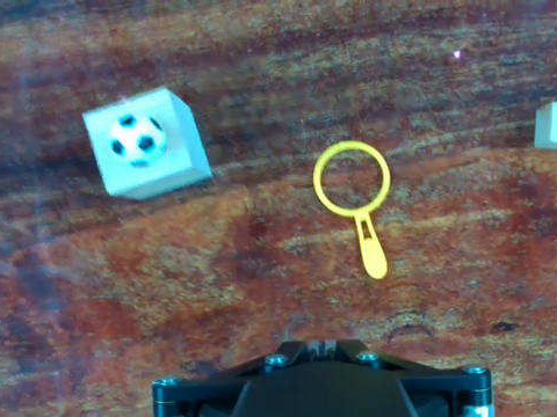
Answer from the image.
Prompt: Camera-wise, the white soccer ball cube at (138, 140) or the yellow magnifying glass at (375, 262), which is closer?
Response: The white soccer ball cube.

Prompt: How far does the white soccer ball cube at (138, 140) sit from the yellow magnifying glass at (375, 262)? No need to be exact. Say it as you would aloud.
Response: Twenty centimetres.

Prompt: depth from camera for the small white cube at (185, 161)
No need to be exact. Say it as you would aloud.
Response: Thirty-six centimetres.

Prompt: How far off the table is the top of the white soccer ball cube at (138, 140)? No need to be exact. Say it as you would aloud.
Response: Nine centimetres.

